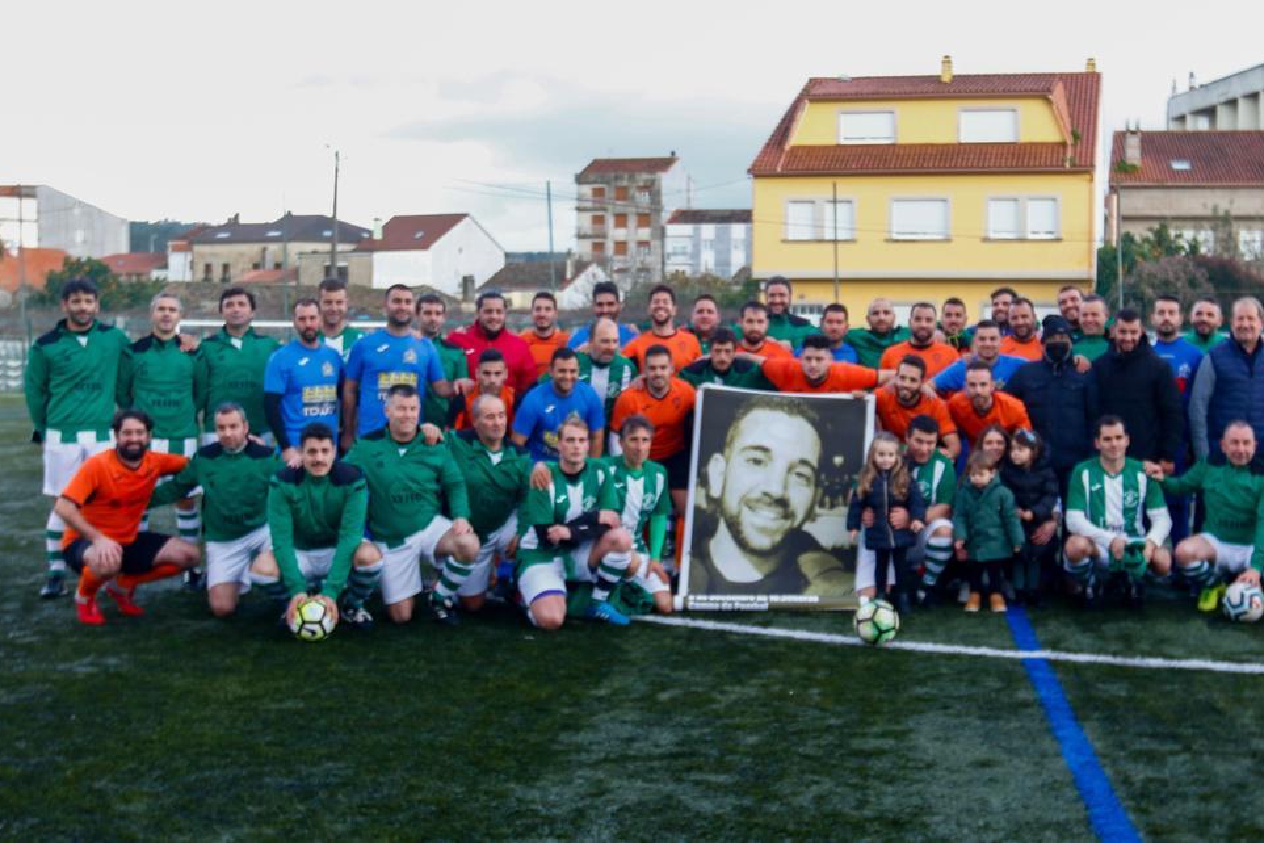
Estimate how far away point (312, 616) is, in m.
6.656
